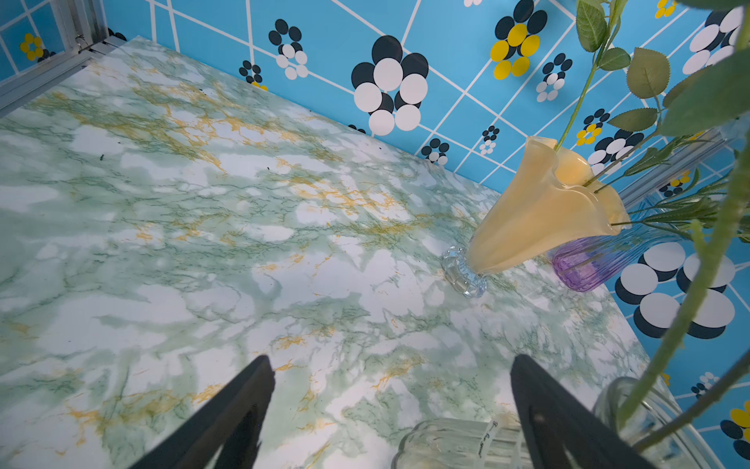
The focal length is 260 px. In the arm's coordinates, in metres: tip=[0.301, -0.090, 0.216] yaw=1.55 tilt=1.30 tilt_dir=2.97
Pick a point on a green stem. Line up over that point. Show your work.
Green stem: at (696, 290)
Where the gripper would land: (274, 445)
Offset right in the picture: about 0.122 m
Offset up in the picture: about 0.030 m
Picture right, in the arm's axes = (cos(yaw), sin(yaw)) = (cos(1.55), sin(1.55)) = (0.021, 1.000)
Picture up, in the arm's axes = (-sin(yaw), cos(yaw)) = (-1.000, 0.021)
Move = offset right * picture right + offset up * picture up = 0.122 * (0.021, 1.000) + 0.030 * (-1.000, 0.021) = (-0.027, 0.123) m
Target = tip + move = (0.301, -0.090) + (-0.027, 0.123) = (0.274, 0.033) m
Distance to move = sqrt((-0.027)^2 + 0.123^2) = 0.126 m
Lined up before the move (within 0.02 m)? 0.126 >= 0.02, so no
